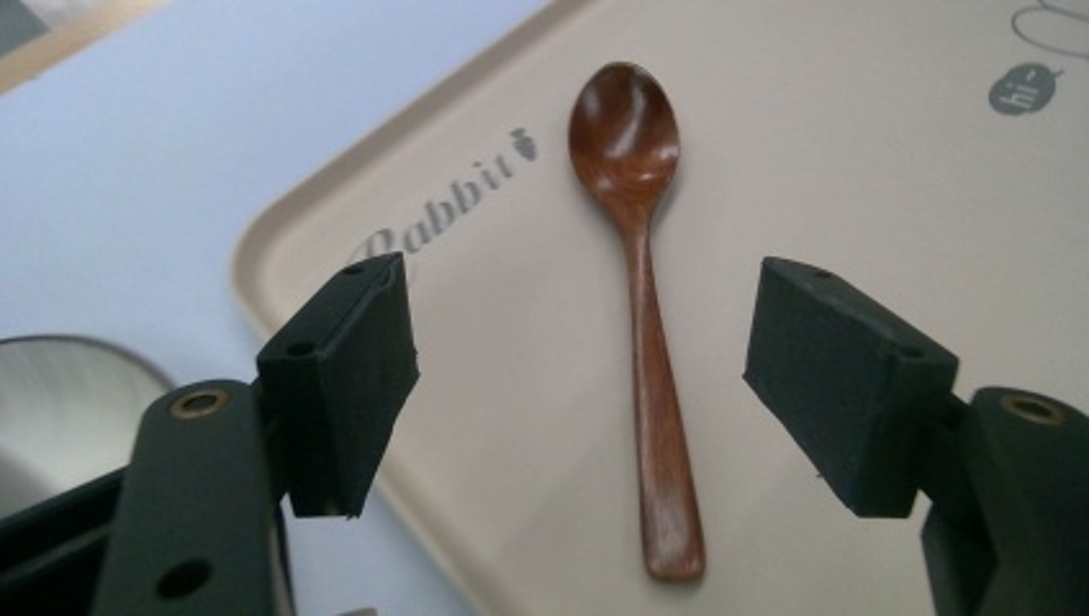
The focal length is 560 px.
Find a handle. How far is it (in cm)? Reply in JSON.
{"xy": [674, 558], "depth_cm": 14.4}
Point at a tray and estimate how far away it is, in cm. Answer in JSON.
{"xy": [864, 173], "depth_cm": 20.0}
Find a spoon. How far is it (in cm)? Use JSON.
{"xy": [622, 134], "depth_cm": 20.9}
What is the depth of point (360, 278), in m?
0.10
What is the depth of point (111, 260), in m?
0.23
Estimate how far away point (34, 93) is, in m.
0.31
